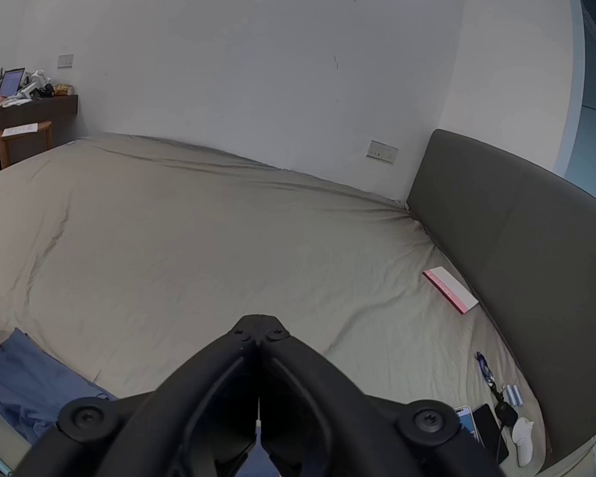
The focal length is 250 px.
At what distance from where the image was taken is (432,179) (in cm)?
119.3

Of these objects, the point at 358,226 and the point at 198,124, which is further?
the point at 198,124

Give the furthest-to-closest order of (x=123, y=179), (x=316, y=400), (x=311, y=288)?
(x=123, y=179) > (x=311, y=288) > (x=316, y=400)

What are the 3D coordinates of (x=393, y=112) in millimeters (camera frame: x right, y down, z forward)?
(553, -678, 1208)

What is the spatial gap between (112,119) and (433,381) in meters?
1.940

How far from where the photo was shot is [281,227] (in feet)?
2.653

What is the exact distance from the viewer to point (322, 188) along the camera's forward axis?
1260 mm

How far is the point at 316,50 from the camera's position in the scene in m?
1.031

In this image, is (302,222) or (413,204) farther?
(413,204)

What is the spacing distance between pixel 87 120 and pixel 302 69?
4.749ft

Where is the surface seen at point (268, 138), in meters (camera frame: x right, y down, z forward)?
(-0.152, -0.546, 1.274)

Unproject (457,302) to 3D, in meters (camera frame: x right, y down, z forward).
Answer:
(0.533, 0.222, 0.710)

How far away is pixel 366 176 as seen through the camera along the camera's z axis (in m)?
1.398

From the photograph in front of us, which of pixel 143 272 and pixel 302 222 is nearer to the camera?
pixel 143 272

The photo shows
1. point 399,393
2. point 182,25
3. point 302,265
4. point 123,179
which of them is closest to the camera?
point 399,393

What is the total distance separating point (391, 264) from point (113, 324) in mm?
795

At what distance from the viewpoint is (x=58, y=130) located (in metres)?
1.053

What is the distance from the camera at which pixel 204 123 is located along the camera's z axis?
3.965 ft

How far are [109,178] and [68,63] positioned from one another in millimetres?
1263

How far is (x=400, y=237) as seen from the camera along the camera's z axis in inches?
40.28

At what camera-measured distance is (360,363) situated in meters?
0.456

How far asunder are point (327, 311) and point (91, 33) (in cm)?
199.0

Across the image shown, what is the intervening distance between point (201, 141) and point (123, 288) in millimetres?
1097
